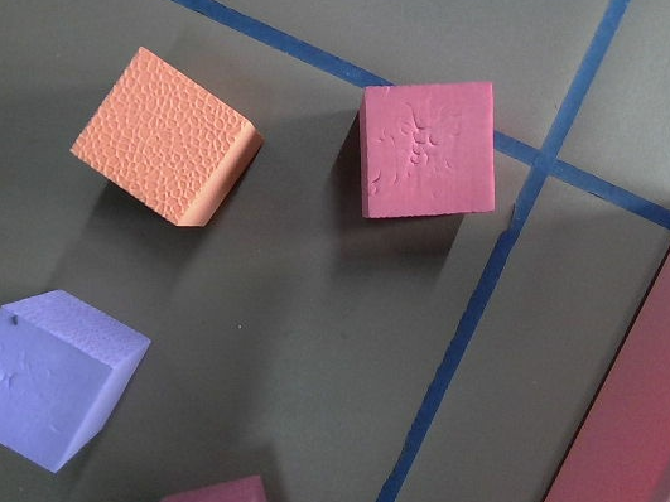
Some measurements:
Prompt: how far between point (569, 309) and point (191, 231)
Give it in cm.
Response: Close to 22.1 cm.

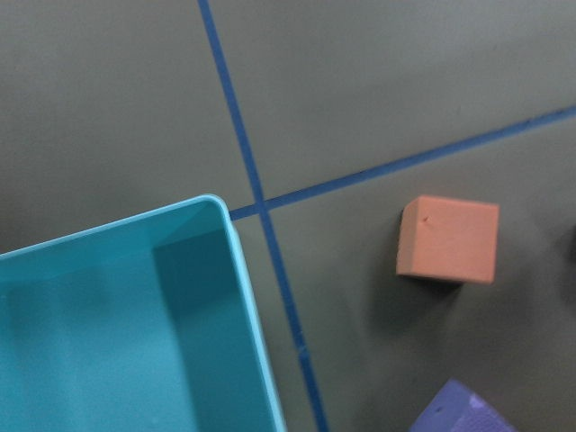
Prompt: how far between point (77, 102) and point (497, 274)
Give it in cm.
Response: Close to 43.0 cm.

